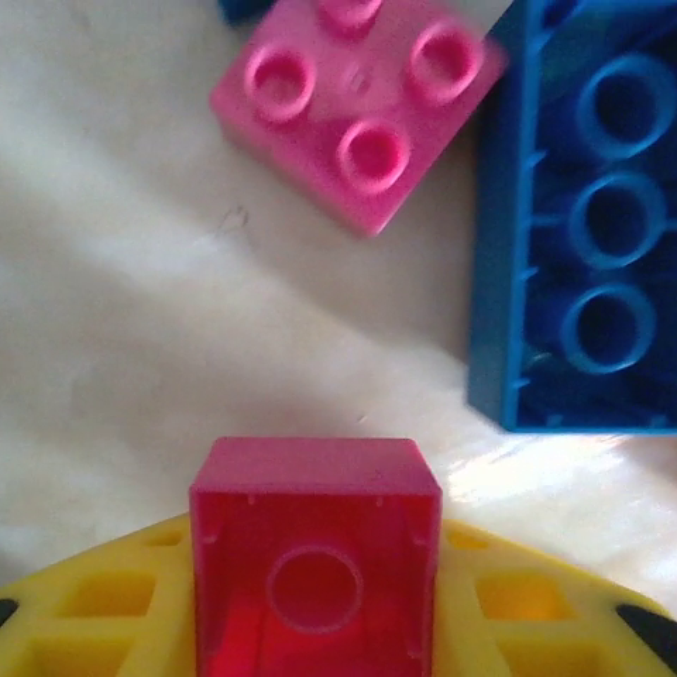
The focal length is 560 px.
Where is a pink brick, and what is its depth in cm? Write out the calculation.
Location: (316, 529)
Edges: (195, 557), (436, 557)
Size in the image = 436 - 195 = 241 px
Physical size ≈ 3.1 cm
Depth = focal length × physical size / size in the image = 560 × 3.1 / 241 = 7.2 cm
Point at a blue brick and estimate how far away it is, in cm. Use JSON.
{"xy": [608, 155], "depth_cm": 7.9}
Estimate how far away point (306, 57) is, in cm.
7.4
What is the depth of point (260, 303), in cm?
10.1
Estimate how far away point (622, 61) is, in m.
0.077
